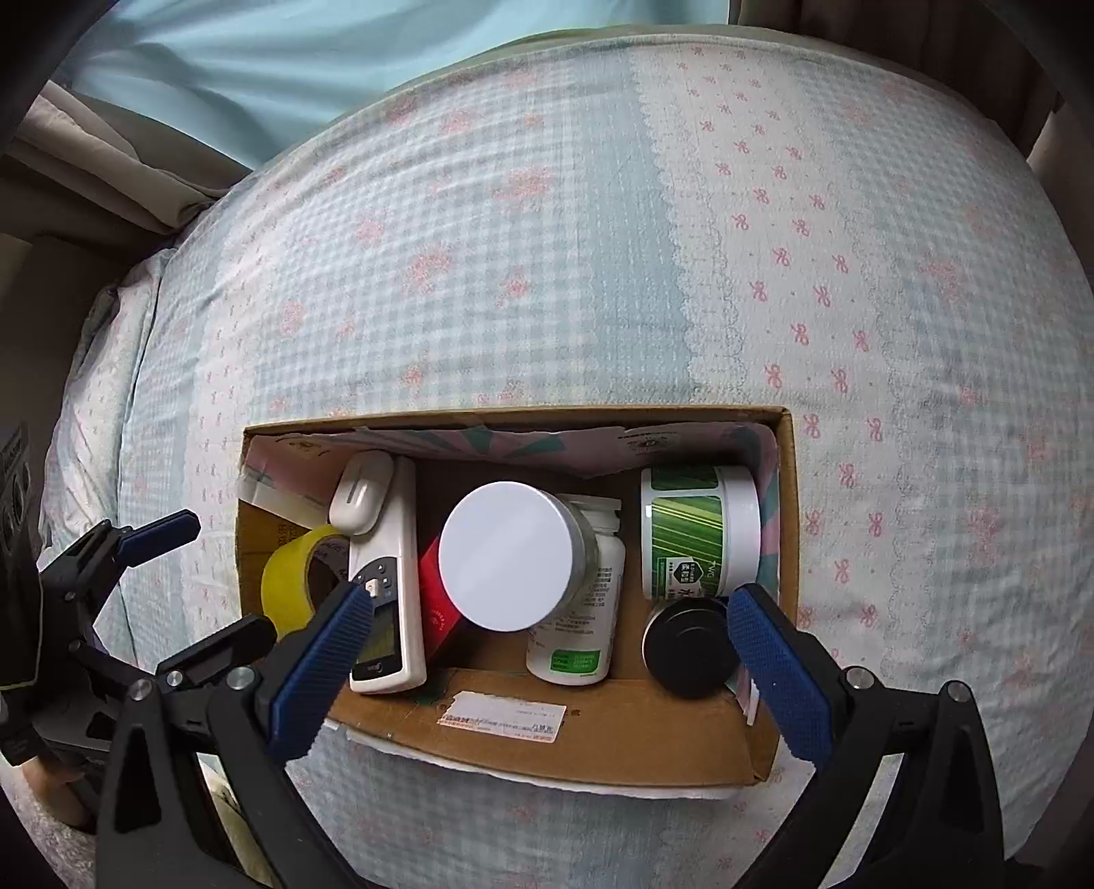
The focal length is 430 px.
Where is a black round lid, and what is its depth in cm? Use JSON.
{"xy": [689, 656], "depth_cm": 19.5}
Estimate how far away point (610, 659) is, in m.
0.219
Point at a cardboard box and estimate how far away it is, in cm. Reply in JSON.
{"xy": [624, 733], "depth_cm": 17.8}
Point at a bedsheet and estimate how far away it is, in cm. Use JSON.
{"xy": [666, 220], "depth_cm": 25.7}
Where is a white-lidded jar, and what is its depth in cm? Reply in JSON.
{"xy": [518, 554], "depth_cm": 18.3}
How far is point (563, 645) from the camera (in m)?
0.210
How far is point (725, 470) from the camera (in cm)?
19.1
